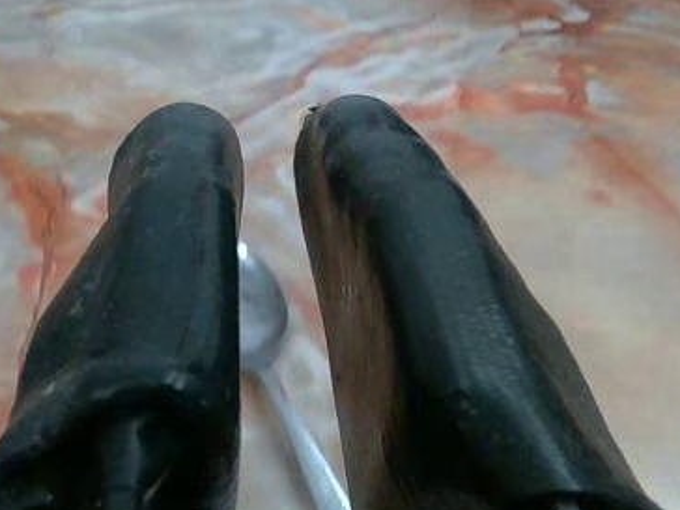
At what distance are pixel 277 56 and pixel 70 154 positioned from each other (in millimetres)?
177

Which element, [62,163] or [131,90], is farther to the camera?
[131,90]

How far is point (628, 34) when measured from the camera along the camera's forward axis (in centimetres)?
54.0

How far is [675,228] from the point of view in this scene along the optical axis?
339mm

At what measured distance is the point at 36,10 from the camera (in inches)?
24.09

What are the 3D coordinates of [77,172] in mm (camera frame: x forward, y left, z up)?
(373, 136, 43)

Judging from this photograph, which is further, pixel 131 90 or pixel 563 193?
pixel 131 90

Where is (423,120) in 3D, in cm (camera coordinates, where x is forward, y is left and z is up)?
(42.5, -4.5, 7.6)

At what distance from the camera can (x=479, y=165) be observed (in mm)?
384

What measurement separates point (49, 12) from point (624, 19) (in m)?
0.456

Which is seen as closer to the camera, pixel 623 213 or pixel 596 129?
pixel 623 213

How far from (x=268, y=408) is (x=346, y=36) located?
36.5 centimetres

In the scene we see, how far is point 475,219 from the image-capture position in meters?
0.076

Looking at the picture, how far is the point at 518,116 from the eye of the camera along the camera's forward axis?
430 mm

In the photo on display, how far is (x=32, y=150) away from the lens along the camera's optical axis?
1.294ft

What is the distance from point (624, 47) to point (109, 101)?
34.2cm

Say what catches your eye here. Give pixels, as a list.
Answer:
- spoon (260,303)

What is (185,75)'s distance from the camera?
1.583ft
